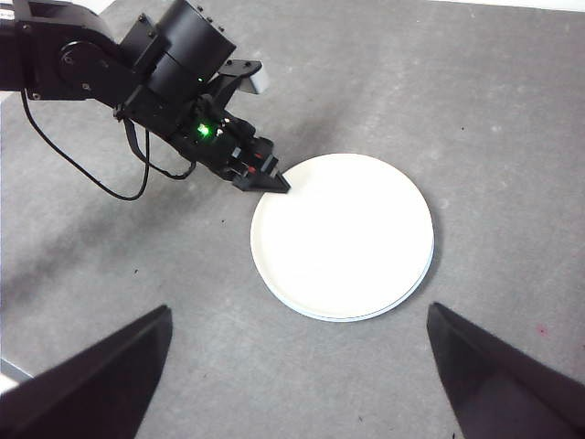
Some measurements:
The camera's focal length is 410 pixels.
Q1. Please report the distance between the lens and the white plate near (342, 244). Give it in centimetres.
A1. 48.0

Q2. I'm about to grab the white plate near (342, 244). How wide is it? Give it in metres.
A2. 0.207

